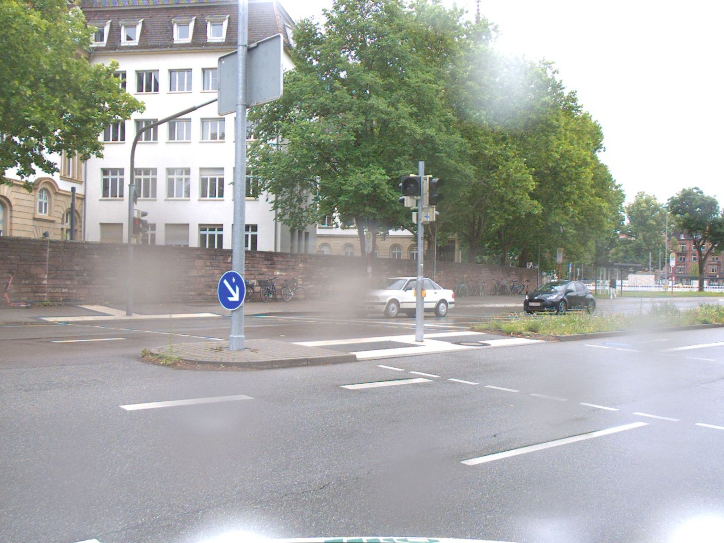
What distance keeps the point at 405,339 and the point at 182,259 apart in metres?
17.7

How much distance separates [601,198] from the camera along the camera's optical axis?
62.1 meters

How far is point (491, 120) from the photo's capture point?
161 ft

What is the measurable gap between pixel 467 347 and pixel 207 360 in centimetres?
548

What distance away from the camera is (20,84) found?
64.0 feet

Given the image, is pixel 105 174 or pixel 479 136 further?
pixel 105 174

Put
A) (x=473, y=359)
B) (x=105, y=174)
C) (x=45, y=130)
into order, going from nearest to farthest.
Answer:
1. (x=473, y=359)
2. (x=45, y=130)
3. (x=105, y=174)

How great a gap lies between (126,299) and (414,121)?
55.1 ft

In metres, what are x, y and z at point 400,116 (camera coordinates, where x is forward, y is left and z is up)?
(36.32, -1.92, 7.33)

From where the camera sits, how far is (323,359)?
444 inches

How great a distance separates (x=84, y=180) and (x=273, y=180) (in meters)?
17.5

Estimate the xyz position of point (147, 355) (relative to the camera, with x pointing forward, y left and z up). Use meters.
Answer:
(11.12, 3.29, -1.23)

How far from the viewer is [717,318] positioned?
2237cm

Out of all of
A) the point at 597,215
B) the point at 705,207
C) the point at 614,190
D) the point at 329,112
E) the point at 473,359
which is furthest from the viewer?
the point at 705,207

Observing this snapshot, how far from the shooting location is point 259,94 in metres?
11.6

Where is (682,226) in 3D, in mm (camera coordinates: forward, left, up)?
(79991, -34691, 4715)

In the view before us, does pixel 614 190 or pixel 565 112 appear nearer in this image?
pixel 565 112

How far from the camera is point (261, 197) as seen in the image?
4655 centimetres

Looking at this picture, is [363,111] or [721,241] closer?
[363,111]

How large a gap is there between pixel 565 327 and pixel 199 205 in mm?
34162

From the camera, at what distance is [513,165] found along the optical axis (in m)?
41.1

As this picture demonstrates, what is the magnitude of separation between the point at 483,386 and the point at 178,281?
22.5 meters

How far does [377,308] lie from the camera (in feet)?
81.0
